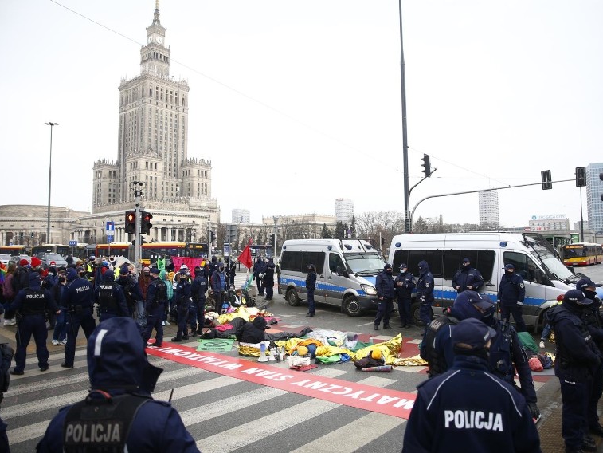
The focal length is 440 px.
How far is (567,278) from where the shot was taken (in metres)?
11.9

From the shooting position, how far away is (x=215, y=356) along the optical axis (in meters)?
9.85

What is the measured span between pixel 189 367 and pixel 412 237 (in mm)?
8673

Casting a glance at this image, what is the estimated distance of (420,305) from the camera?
13.5m

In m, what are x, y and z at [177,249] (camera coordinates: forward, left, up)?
(44.84, 12.55, -2.31)

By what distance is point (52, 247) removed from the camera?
5641 centimetres

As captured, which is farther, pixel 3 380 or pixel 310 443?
pixel 310 443

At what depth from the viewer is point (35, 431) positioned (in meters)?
5.71

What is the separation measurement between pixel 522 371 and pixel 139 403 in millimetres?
3984

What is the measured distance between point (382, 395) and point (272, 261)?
14.2m

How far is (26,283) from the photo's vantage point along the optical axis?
12.9 metres

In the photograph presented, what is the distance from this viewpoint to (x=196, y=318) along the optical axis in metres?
12.8

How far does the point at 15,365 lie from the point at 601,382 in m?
10.1

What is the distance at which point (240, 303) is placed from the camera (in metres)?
17.3

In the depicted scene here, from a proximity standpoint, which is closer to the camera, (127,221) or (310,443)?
(310,443)

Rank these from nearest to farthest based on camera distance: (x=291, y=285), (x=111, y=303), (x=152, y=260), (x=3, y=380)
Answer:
(x=3, y=380) → (x=111, y=303) → (x=291, y=285) → (x=152, y=260)

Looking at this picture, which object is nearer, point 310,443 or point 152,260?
point 310,443

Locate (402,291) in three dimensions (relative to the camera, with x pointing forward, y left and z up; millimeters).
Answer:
(13276, -3049, -1959)

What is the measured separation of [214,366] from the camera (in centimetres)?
899

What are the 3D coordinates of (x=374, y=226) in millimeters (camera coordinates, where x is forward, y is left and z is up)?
(70739, -11765, -89)

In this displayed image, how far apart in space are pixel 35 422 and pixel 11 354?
2.36m

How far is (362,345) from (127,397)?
8915 mm

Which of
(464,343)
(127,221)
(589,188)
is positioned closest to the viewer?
(464,343)
